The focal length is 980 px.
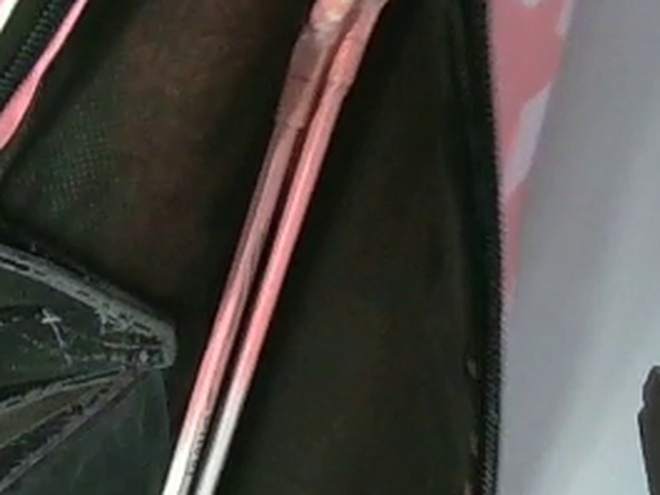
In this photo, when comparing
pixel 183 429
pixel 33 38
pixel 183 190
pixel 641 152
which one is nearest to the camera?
pixel 33 38

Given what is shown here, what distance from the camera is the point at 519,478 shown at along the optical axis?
12.19 inches

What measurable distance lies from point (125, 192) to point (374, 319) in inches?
2.61

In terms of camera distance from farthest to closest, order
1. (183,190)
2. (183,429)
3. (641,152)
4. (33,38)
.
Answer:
(641,152), (183,429), (183,190), (33,38)

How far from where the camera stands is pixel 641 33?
0.300 metres

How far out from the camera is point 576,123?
0.309 m

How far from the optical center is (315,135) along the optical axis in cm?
20.9

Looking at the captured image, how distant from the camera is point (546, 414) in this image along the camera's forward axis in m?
0.307

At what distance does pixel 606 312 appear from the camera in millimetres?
300

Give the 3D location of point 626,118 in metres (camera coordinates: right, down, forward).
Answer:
(0.094, -0.042, 0.302)

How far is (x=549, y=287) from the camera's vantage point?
1.017 feet

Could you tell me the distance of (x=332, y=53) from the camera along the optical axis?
20.2 centimetres

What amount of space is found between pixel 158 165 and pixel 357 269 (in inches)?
2.12

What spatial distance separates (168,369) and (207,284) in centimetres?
2.4

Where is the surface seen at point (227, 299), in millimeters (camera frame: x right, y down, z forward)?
(-23, 12, 222)

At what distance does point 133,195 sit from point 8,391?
2.04 inches

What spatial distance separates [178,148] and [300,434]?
83 millimetres

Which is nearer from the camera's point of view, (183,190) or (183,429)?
(183,190)

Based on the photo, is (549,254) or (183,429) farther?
(549,254)

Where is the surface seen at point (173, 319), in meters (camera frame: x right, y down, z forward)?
(-0.036, 0.016, 0.224)

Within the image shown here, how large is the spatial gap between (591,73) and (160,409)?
0.210 metres

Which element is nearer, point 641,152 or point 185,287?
point 185,287

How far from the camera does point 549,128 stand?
31.4 cm
